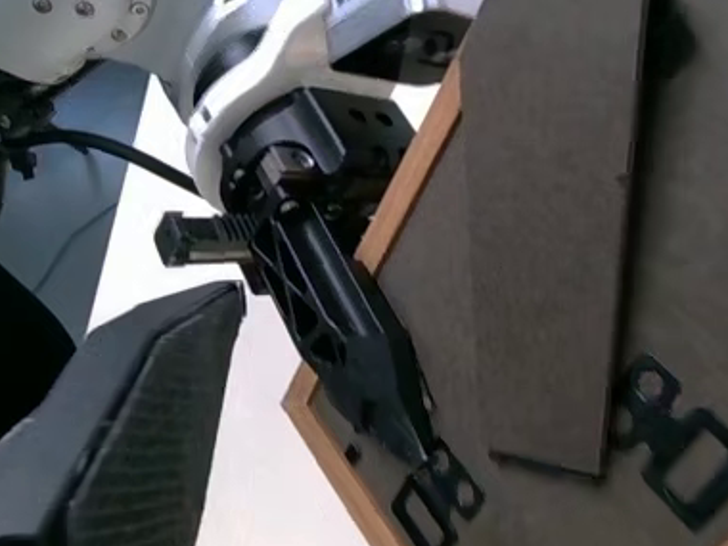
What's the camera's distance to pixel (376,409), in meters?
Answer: 0.183 meters
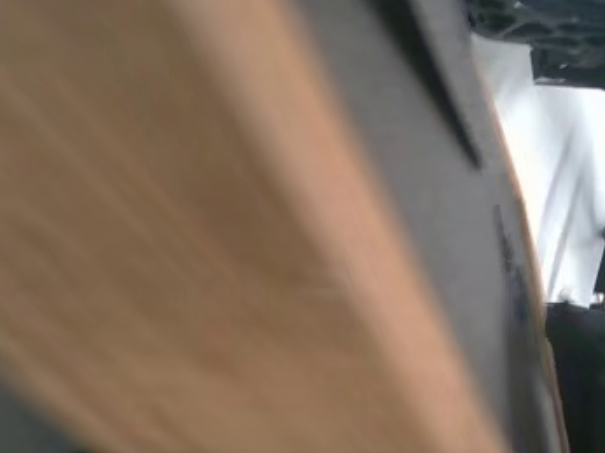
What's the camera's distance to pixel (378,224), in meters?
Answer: 0.051 meters
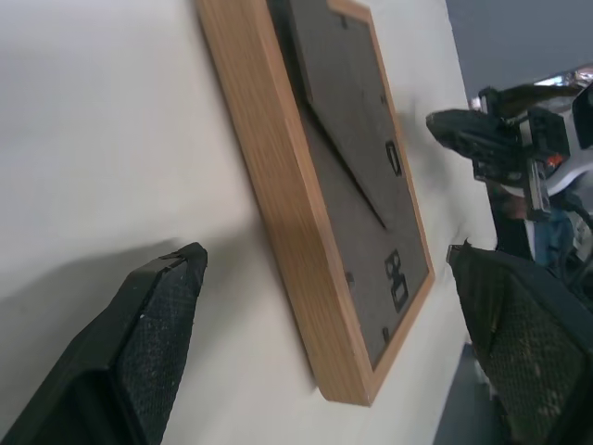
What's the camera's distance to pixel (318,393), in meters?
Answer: 0.156 meters
